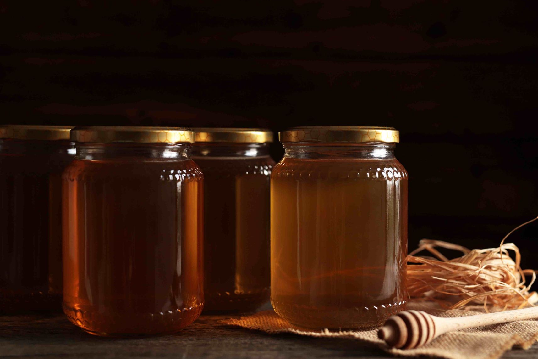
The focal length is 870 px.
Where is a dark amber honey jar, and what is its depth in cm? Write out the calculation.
Pixel: (131, 232)
Opposite edges: (131, 128), (131, 335)
Apparent size = 335 - 128 = 207 px
True size ≈ 13.2 cm
Depth = focal length × true size / apparent size = 870 × 13.2 / 207 = 55.5 cm
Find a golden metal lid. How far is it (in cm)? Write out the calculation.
Pixel: (131, 134)
Opposite edges: (71, 133), (194, 134)
Apparent size = √((194 - 71)² + (134 - 133)²) = 123 px
True size ≈ 7.7 cm
Depth = focal length × true size / apparent size = 870 × 7.7 / 123 = 54.5 cm
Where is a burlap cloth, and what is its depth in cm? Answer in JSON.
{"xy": [445, 345], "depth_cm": 54.6}
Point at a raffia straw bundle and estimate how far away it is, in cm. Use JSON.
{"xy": [477, 277], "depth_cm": 65.2}
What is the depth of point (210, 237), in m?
0.618
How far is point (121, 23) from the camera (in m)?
0.714
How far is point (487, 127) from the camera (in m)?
0.732
